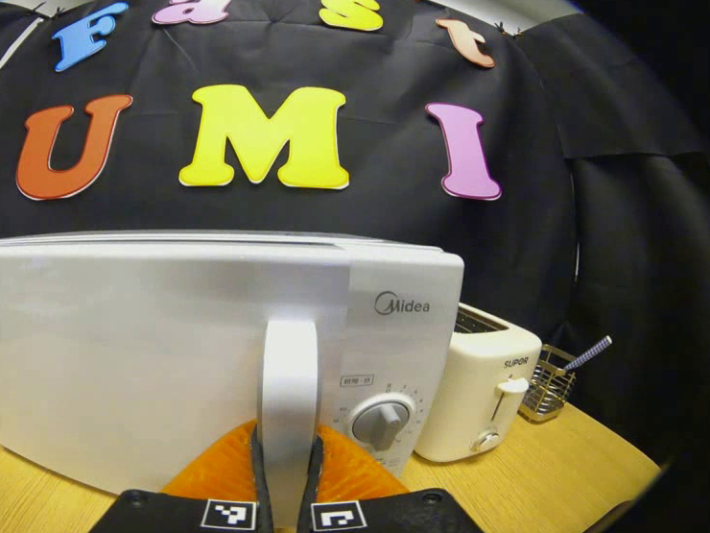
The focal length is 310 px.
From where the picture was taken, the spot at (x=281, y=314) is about 0.130 m away.
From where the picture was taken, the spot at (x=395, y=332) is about 0.155 m away.
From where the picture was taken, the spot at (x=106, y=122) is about 0.428 m away.
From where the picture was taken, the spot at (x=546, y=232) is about 0.715 m away.
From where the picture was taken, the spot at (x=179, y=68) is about 0.478 m away.
